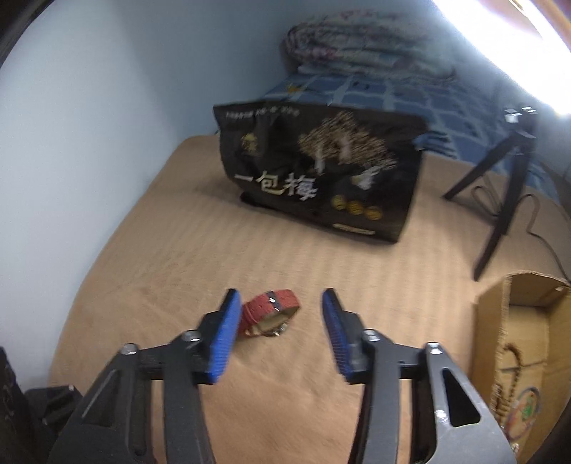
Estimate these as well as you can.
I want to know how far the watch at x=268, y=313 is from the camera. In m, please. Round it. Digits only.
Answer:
0.17
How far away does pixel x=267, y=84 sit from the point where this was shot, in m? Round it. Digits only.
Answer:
0.70
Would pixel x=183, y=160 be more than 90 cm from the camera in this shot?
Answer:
Nope.
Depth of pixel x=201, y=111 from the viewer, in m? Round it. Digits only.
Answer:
0.49
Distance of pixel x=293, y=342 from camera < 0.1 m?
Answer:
Nope.
